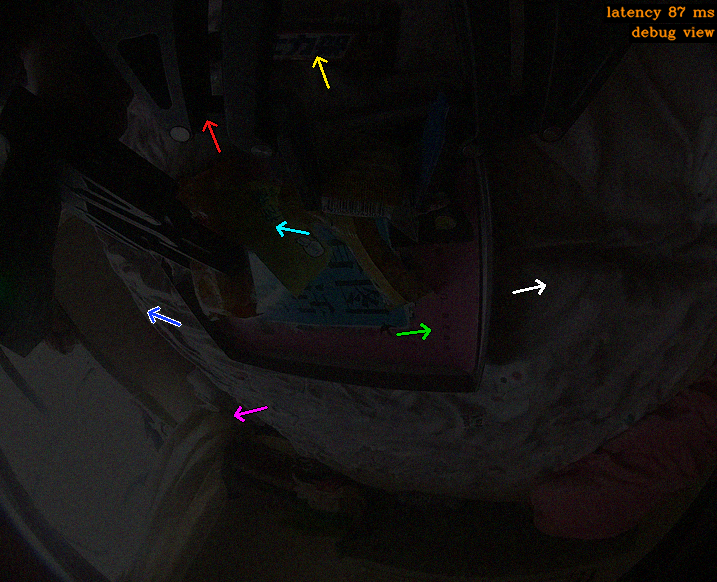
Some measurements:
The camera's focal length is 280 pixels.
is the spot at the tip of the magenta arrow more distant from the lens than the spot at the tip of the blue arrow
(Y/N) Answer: Y
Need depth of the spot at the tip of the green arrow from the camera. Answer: About 0.224 m from the camera.
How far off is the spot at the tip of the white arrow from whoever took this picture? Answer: Around 0.149 m.
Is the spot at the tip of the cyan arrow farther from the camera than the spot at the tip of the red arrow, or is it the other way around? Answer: The spot at the tip of the cyan arrow lies farther out.
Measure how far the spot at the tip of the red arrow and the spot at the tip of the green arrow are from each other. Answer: It comes to 0.211 m.
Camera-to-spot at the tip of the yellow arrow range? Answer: Estimated at 0.111 m.
